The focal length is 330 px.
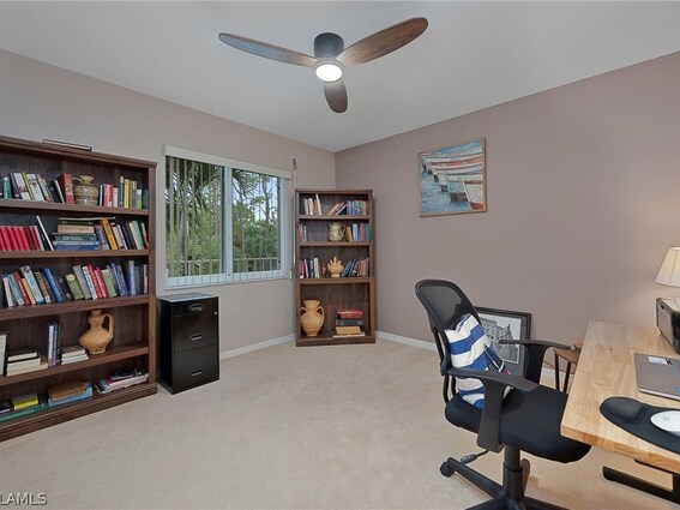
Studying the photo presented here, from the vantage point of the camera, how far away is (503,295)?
3.17 m

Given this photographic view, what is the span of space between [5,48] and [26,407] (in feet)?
7.81

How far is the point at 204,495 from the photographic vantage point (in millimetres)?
1578

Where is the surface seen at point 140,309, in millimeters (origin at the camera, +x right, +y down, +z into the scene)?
(-1673, 453, 2822)

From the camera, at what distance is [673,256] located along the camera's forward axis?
2014mm

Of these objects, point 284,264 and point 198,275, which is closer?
point 198,275

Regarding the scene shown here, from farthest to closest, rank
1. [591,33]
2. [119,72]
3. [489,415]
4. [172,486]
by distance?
[119,72]
[591,33]
[172,486]
[489,415]

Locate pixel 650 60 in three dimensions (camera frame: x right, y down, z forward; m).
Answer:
(2.26, -1.41, 2.37)

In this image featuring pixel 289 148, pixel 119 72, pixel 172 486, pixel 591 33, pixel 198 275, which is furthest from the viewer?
pixel 289 148

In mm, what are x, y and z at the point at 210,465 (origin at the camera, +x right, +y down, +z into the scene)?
(-694, 1126, 1794)

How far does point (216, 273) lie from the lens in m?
3.53

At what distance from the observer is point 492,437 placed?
3.90 ft

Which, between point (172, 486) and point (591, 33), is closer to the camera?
point (172, 486)

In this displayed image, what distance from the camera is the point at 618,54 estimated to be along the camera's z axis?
231cm

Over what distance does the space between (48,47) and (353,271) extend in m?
3.27

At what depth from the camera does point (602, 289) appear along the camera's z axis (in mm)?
2621

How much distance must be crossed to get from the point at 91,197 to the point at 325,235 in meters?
2.46

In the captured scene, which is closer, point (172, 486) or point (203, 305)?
point (172, 486)

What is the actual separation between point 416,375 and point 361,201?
7.13 ft

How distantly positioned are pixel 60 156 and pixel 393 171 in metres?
3.13

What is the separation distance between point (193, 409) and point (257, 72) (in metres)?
2.56

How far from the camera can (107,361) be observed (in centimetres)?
243

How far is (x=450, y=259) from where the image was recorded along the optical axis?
140 inches
